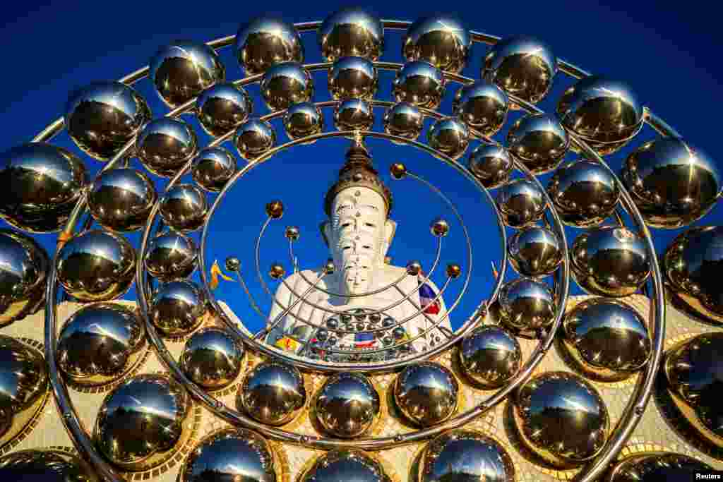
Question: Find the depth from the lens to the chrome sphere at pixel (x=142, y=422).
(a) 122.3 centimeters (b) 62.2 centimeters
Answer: a

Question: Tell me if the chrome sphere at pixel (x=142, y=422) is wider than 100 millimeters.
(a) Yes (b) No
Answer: a

